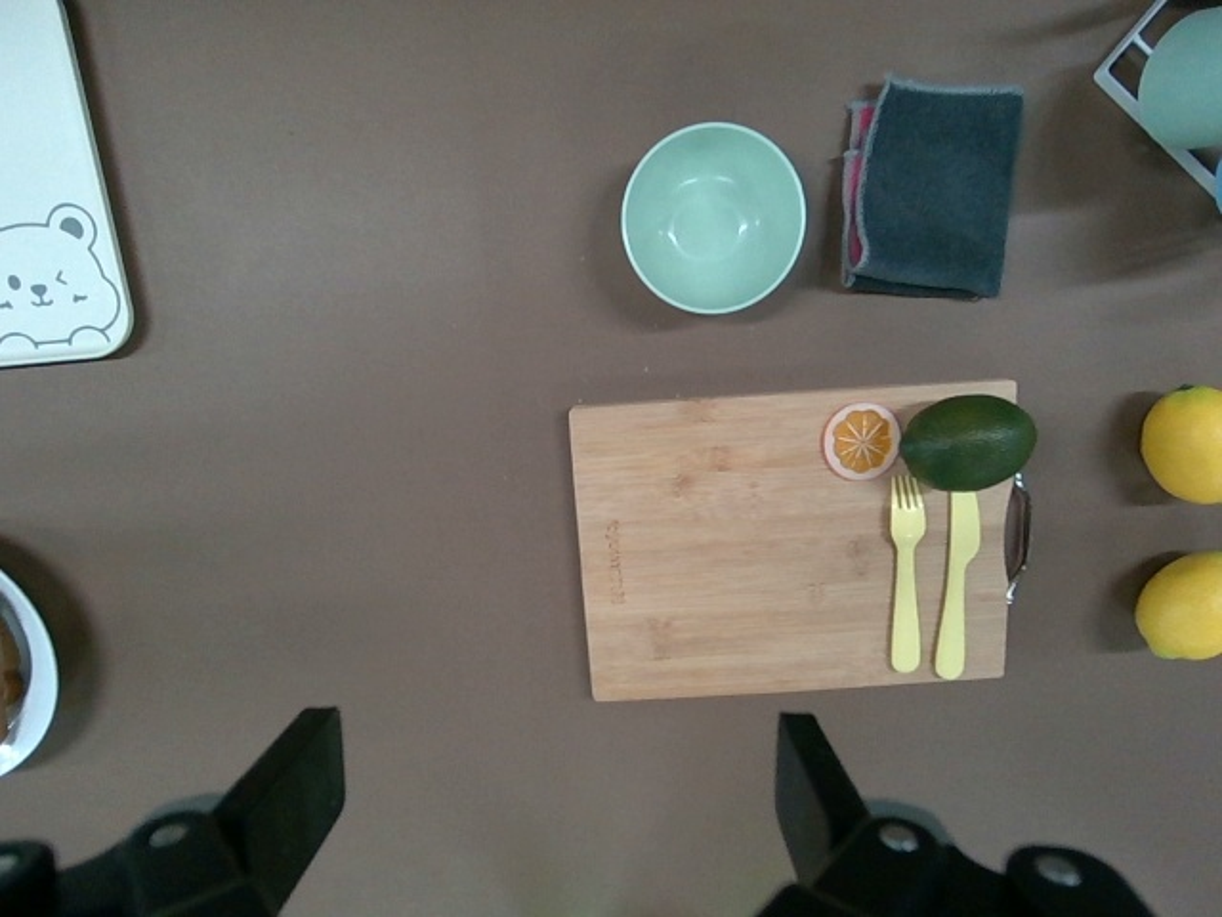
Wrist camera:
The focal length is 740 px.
<question>I'm curious how wide the green bowl at (715,205) is.</question>
<answer>roughly 12.0cm</answer>
<question>From where this photo was taken, how far away is the plate at (41,673)?</question>
<answer>roughly 58.3cm</answer>
